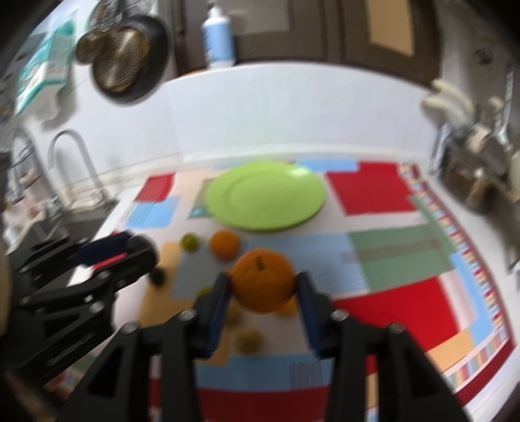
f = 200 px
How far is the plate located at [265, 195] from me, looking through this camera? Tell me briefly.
Close to 14.4 inches.
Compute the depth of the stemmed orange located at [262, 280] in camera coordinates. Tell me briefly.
Approximately 4.0 inches.
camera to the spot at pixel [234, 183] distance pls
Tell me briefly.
The camera is 15.6 inches from the spot at pixel [234, 183].
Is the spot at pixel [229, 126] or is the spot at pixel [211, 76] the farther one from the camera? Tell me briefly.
The spot at pixel [229, 126] sits farther back.
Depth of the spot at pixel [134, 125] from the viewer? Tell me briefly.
Roughly 14.6 inches.
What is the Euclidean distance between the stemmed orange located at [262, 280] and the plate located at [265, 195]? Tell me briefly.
They're about 10.9 inches apart.
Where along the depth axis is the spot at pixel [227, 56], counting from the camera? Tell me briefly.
It's 11.8 inches away.
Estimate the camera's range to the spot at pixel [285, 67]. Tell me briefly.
It's 12.2 inches away.
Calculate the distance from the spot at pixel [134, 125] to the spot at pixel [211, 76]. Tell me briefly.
It comes to 8.8 inches.
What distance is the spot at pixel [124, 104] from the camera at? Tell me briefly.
It's 12.9 inches away.
